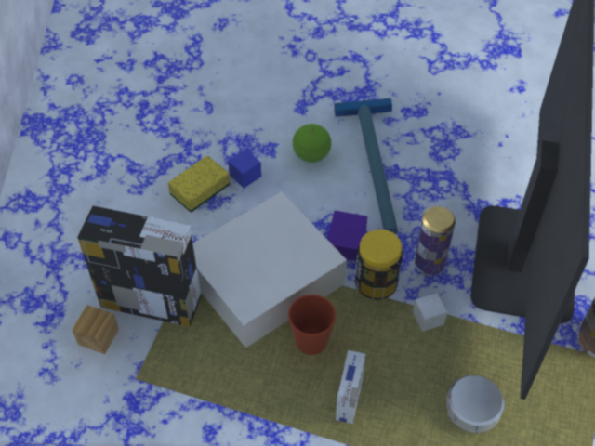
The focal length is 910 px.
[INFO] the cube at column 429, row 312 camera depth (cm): 147
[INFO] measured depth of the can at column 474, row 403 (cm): 138
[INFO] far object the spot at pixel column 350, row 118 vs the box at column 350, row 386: spot at pixel column 350, row 118
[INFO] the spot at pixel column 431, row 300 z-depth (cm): 148
